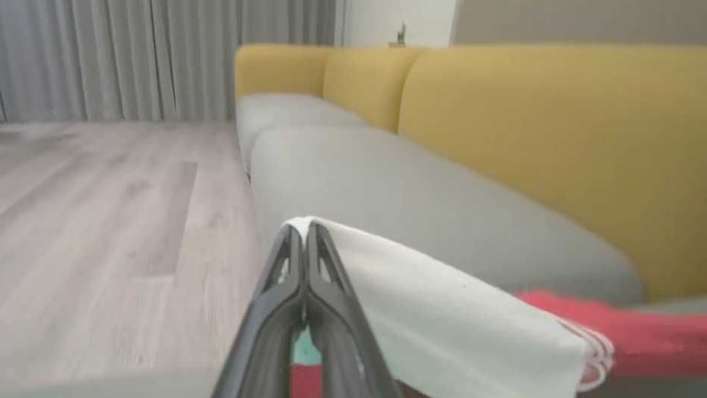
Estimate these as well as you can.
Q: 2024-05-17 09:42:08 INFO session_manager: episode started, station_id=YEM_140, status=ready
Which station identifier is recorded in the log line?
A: The recorded station identifier is YEM_140.
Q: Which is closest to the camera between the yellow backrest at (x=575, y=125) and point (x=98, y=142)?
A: the yellow backrest at (x=575, y=125)
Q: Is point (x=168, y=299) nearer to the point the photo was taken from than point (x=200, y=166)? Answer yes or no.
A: yes
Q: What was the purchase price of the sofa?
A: The photo cannot show that.
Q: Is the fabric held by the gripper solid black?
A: No, it is mostly white.
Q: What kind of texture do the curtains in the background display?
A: Vertical folds.
